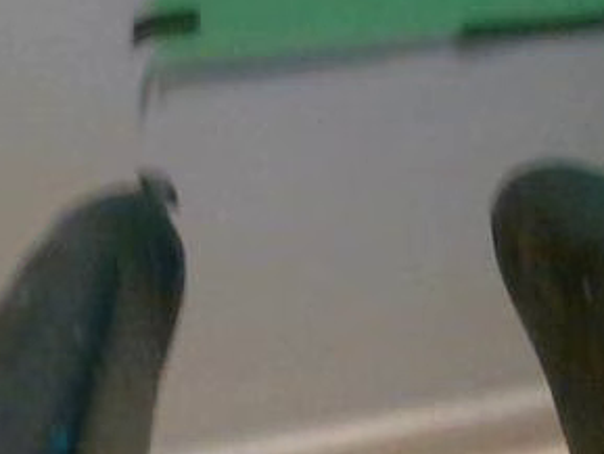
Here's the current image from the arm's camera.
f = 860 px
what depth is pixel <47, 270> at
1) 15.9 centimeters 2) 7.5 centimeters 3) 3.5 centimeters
2
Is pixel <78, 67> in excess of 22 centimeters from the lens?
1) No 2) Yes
2
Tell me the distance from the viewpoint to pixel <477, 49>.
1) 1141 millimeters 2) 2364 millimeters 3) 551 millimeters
3
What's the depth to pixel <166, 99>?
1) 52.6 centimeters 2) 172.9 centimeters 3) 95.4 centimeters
1
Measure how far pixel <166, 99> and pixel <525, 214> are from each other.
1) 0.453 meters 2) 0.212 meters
1
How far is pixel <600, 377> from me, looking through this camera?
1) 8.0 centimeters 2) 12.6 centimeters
1
